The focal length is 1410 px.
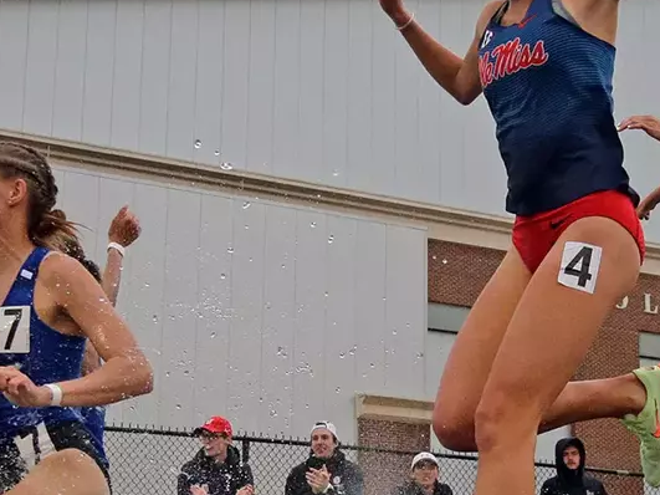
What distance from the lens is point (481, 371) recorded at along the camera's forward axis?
378 centimetres

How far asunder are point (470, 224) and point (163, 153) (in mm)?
4672

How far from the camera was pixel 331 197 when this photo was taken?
2012 centimetres

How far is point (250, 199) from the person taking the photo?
1824 centimetres

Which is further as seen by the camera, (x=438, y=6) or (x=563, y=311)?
(x=438, y=6)

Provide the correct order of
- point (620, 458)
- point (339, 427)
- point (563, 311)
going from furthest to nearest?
1. point (620, 458)
2. point (339, 427)
3. point (563, 311)

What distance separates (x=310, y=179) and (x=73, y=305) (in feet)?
52.6

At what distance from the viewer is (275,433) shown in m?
16.4

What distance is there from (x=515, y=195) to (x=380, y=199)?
16516 millimetres

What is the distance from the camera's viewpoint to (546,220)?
372cm

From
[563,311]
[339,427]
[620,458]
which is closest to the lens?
[563,311]

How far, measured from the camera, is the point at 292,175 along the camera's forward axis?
20.0m

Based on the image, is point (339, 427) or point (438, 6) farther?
point (438, 6)

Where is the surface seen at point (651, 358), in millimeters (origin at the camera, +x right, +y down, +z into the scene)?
(5115, 1765, 22038)

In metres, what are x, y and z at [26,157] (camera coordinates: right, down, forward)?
(-0.89, -0.26, 4.31)

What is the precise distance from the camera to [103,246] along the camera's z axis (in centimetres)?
1589

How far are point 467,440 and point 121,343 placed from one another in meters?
0.97

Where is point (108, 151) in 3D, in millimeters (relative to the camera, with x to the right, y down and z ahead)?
(-2810, -1226, 18519)

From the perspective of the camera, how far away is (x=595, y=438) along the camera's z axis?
2074 cm

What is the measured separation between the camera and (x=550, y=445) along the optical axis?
61.7ft

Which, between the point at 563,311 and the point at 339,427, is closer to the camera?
the point at 563,311

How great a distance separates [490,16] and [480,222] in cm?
1684

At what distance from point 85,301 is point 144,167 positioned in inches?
594
